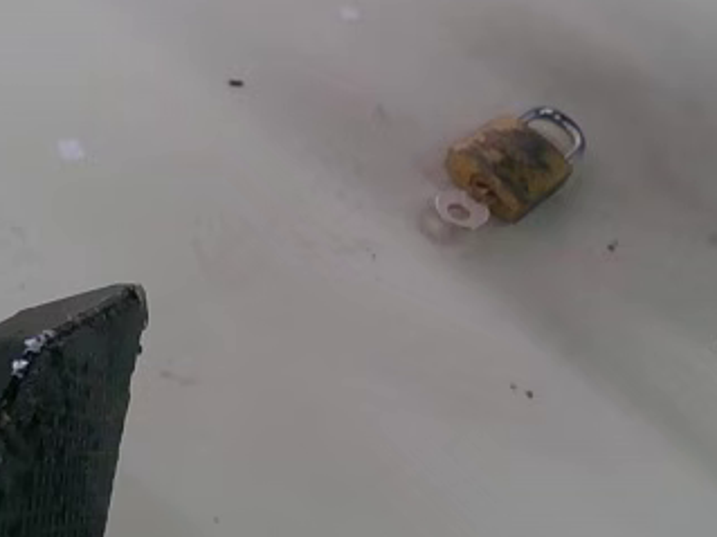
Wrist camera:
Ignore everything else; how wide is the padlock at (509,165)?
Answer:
About 2.4 centimeters
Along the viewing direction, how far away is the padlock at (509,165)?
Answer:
About 21.1 centimeters
